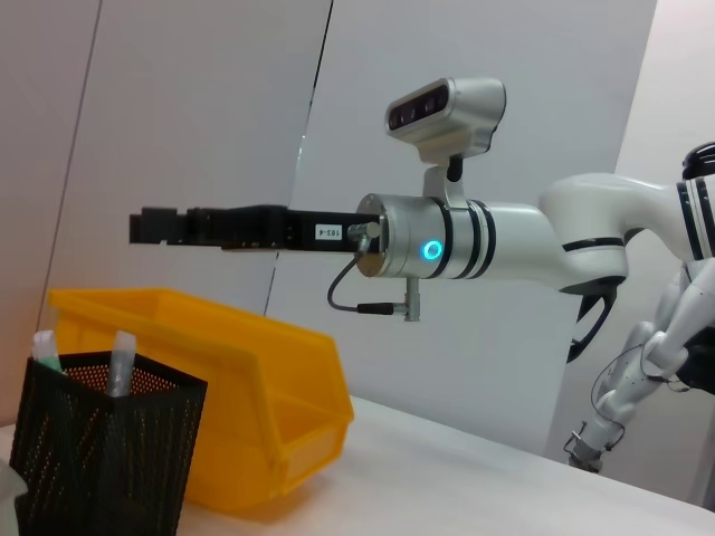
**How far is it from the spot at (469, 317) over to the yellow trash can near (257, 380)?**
467 mm.

